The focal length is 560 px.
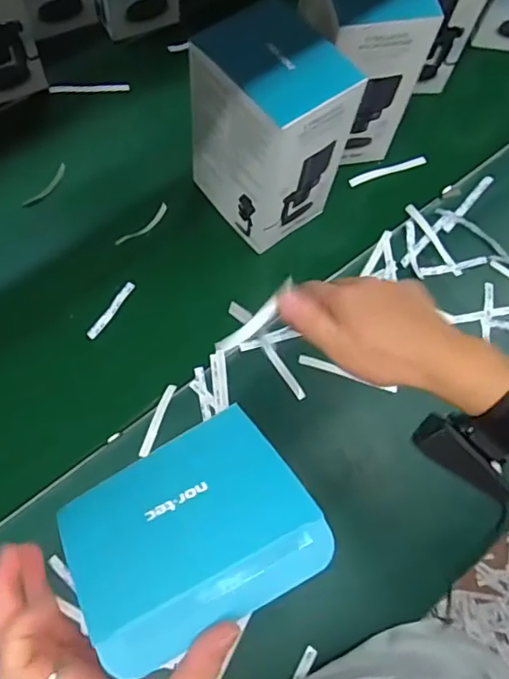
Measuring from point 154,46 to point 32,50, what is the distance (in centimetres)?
19.4

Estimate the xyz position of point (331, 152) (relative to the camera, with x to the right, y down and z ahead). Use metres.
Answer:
(0.087, -0.213, 0.648)

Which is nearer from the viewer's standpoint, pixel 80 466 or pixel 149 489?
pixel 149 489

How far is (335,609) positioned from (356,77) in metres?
0.549

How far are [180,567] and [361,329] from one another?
199mm

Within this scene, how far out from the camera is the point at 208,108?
61.9 centimetres

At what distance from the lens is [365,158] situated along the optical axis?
793mm

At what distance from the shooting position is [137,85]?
0.836m

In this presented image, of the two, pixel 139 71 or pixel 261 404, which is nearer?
pixel 261 404

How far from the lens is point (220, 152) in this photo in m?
0.657

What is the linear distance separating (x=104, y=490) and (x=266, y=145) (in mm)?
369

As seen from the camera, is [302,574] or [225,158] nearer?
[302,574]

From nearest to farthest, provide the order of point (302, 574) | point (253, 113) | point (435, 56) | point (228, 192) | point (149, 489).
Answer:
point (302, 574)
point (149, 489)
point (253, 113)
point (228, 192)
point (435, 56)

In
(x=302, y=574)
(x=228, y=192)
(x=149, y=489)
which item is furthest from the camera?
(x=228, y=192)

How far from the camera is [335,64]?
1.854 feet

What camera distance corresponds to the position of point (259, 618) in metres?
0.578

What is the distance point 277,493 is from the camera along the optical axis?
0.351 m

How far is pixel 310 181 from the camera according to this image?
667 mm

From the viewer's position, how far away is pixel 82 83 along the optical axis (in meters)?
0.834

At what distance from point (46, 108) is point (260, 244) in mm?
396

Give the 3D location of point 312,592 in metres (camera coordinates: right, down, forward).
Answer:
(0.060, 0.266, 0.597)

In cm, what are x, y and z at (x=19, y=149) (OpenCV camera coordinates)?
(-34.5, -27.8, 80.0)

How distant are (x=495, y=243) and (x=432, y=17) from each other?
30.0 cm
